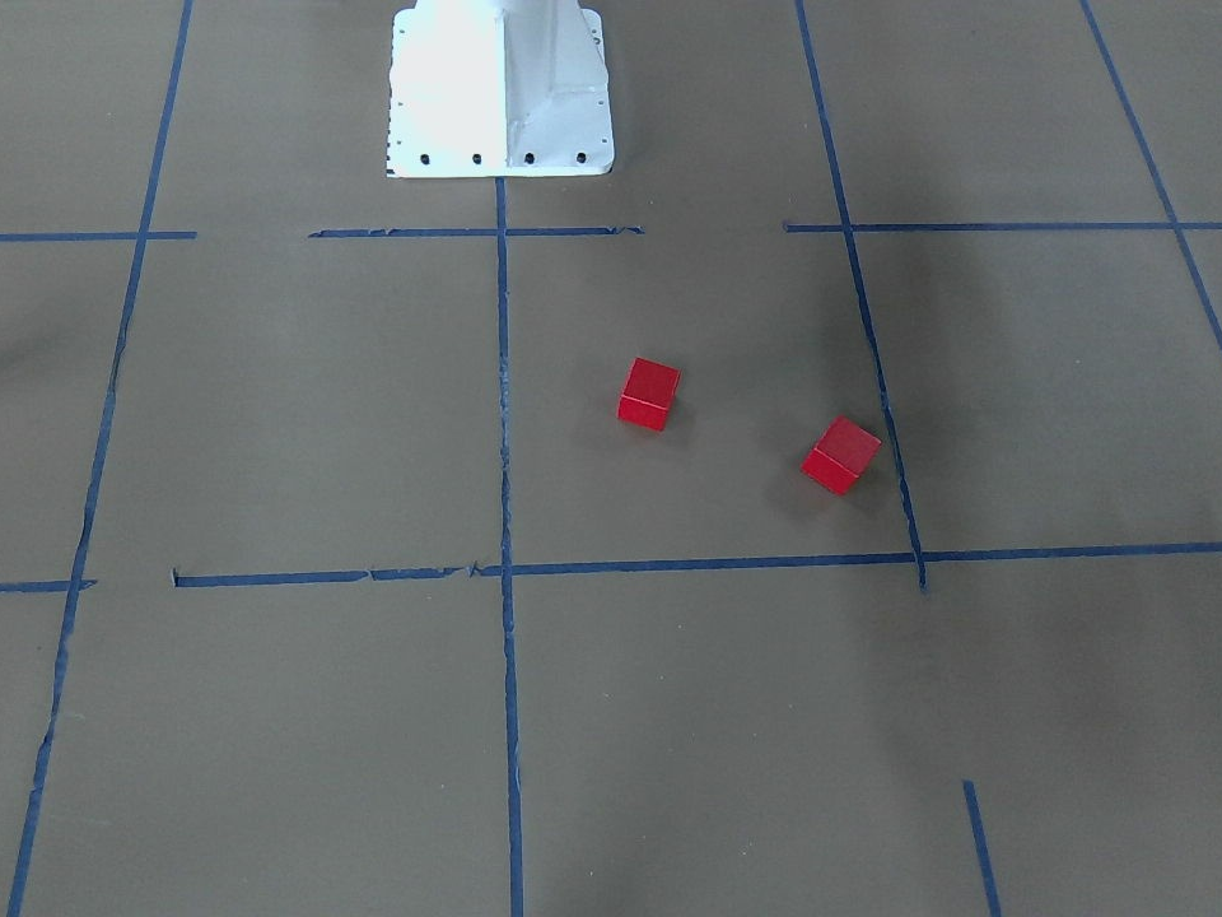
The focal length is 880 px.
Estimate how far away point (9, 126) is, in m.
1.026
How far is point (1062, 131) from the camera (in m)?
1.103
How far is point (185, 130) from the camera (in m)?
1.037
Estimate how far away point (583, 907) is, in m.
0.722
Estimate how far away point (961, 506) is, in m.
0.883
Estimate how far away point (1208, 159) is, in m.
1.090
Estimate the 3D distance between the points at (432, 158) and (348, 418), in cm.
33.8
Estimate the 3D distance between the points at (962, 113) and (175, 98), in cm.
97.5
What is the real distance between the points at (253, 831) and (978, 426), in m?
0.798
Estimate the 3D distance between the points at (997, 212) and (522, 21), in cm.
59.5
